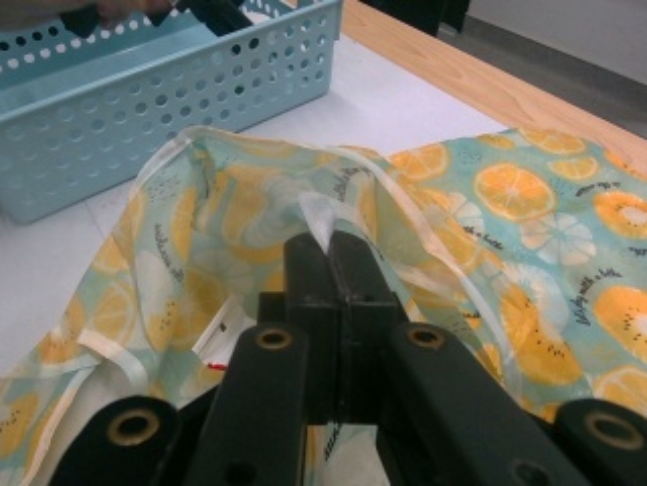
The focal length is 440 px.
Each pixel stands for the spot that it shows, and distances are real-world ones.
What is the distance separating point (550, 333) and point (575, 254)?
0.061 meters

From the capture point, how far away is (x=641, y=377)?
0.220 metres

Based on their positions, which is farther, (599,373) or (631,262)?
(631,262)

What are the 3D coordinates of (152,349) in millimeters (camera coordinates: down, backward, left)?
(45, -179, 72)

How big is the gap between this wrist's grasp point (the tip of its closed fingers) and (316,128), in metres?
0.259

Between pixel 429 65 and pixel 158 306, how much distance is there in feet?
1.252

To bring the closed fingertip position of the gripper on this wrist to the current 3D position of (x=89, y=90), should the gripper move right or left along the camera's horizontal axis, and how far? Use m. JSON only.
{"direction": "left", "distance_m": 0.136}

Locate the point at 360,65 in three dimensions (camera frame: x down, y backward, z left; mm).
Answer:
(-164, -412, -34)

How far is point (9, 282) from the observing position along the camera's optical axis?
254mm

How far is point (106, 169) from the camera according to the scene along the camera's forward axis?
29.1cm

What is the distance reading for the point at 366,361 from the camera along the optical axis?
8.0 centimetres

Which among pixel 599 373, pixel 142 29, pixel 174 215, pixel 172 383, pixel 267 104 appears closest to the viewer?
pixel 174 215

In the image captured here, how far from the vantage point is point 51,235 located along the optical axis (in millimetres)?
278

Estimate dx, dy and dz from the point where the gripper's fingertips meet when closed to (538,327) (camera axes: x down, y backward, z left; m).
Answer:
(0.036, -0.120, -0.110)

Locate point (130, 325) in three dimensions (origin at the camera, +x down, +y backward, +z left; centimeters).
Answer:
(3.5, -17.8, 8.1)

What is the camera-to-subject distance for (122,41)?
42.3cm

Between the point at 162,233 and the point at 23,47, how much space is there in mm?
334

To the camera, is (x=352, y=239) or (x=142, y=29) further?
(x=142, y=29)

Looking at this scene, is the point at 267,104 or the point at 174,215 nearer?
the point at 174,215

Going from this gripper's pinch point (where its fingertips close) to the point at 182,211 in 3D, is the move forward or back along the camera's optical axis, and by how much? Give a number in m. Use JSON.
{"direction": "forward", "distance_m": 0.068}

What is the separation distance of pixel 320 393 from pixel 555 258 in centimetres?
23.3

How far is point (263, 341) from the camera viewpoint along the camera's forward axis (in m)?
0.074

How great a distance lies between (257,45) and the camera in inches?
11.87

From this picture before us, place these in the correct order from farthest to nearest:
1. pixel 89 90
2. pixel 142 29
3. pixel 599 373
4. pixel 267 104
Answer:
pixel 142 29 → pixel 267 104 → pixel 89 90 → pixel 599 373

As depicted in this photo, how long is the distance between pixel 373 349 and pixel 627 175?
0.318m

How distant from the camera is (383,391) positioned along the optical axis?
0.260 ft
